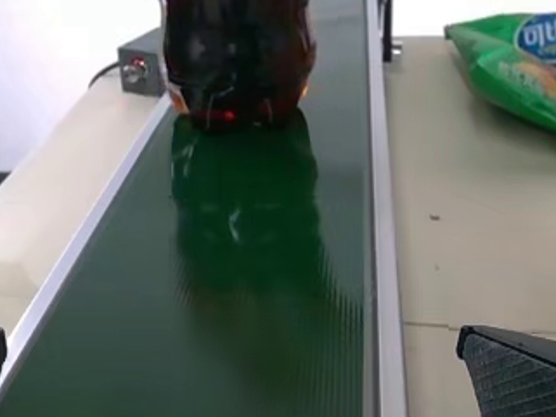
Question: At what distance from the camera does the point at [151, 255] appear?
Answer: 19.6cm

Question: From this vantage point, how far off is the point at [153, 142]?
Answer: 26.5cm

Question: Compare the depth of the point at [310, 234] and the point at [40, 243]. Which is farther?
Answer: the point at [40, 243]

Question: Depth estimate for the point at [303, 397], please.
Answer: 14.5cm

